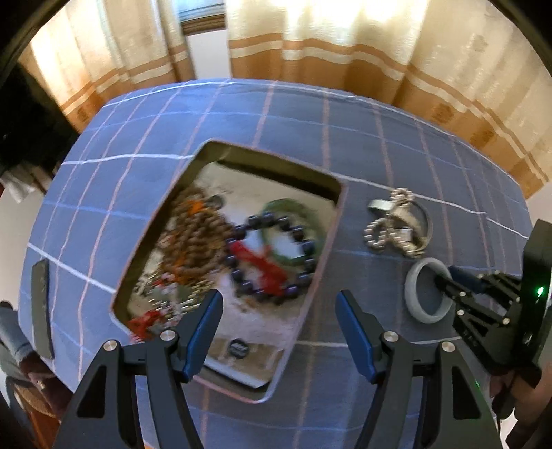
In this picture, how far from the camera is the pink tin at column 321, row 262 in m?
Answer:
The pink tin at column 321, row 262 sits about 0.16m away.
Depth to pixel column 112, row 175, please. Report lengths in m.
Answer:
Close to 0.23m.
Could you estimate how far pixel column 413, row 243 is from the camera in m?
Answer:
The depth is 0.20m.
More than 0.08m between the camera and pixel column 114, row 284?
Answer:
Yes
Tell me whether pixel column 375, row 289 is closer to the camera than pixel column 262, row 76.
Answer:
Yes
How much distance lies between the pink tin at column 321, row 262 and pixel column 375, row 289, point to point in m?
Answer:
0.08m
